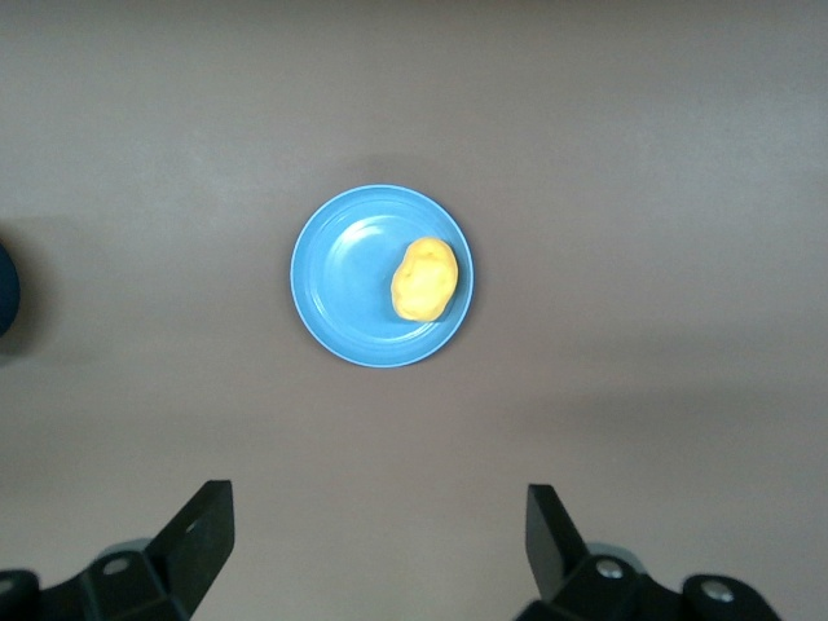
wondering how long the small lumpy yellow potato at (423, 283) is
I'd put the small lumpy yellow potato at (423, 283) at 9.0 centimeters.
Before I pick it up, is the round blue plate at (352, 245) wider than 50 centimeters?
no
Could you work out the distance between the small lumpy yellow potato at (423, 283) and the round blue plate at (352, 245)?
About 10.2 centimeters apart.
